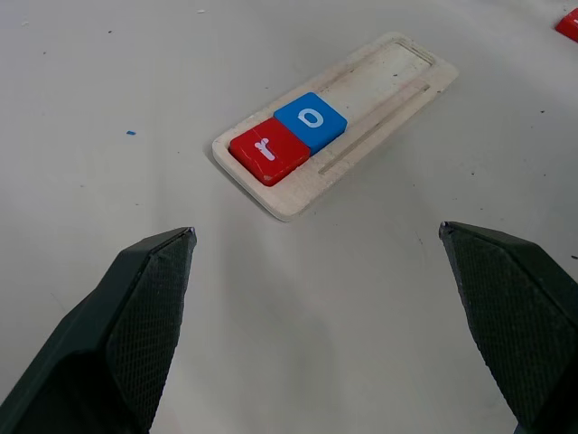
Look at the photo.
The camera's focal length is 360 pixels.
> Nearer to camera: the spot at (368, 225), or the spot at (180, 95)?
spot at (368, 225)
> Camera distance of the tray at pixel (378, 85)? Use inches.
9.0
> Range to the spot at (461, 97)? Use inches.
9.1
